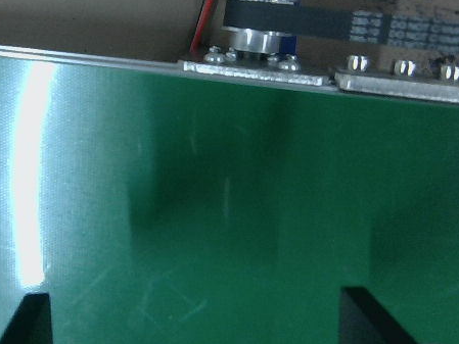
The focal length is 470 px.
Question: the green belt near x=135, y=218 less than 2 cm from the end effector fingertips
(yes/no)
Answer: No.

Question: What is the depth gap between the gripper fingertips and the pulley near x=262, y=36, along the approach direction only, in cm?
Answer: 2.3

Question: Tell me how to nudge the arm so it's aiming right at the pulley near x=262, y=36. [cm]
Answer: 2.7 to the right, 9.0 up

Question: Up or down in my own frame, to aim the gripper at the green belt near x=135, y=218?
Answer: up

